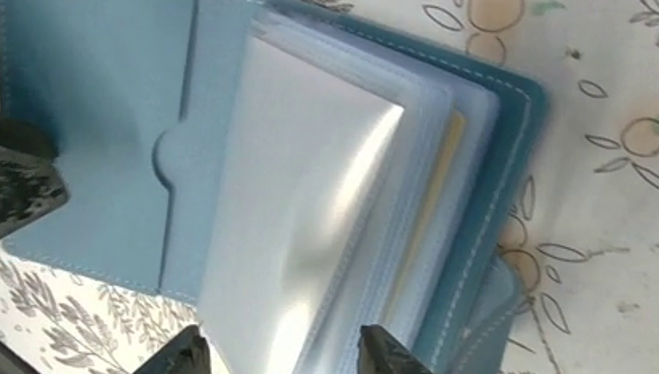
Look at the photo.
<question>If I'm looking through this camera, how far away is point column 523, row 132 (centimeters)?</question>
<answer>Looks like 15.9 centimeters.</answer>
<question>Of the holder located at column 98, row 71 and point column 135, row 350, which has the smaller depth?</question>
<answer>That's the holder located at column 98, row 71.</answer>
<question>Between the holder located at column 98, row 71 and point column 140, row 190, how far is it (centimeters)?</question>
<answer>I get 3.7 centimeters.</answer>
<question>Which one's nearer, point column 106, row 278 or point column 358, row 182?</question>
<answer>Going with point column 358, row 182.</answer>
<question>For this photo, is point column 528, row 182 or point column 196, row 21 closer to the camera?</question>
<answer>It's point column 528, row 182.</answer>
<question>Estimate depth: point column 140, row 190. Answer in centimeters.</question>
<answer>21.1 centimeters, roughly.</answer>
